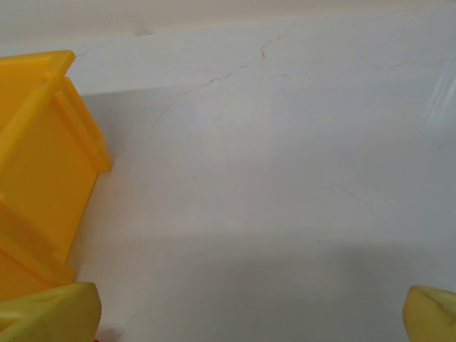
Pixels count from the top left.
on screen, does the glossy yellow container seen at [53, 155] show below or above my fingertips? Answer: above
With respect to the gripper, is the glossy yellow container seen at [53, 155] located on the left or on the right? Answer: left
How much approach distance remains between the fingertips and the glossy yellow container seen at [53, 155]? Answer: about 0.094 m
